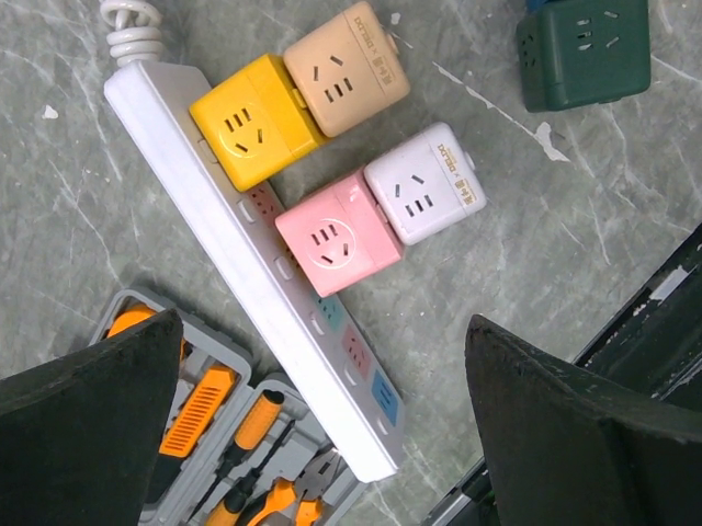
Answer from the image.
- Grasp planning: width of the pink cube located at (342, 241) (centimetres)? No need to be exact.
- My estimate is 6 centimetres.
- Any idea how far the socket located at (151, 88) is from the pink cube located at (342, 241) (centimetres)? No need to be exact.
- I'd say 14 centimetres.
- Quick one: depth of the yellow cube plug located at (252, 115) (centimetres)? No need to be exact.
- The depth is 27 centimetres.
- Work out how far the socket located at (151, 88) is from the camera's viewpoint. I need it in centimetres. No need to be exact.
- About 26 centimetres.
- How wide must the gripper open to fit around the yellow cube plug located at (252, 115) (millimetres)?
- Roughly 61 millimetres.
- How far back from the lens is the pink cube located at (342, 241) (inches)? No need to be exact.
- About 11 inches from the camera.
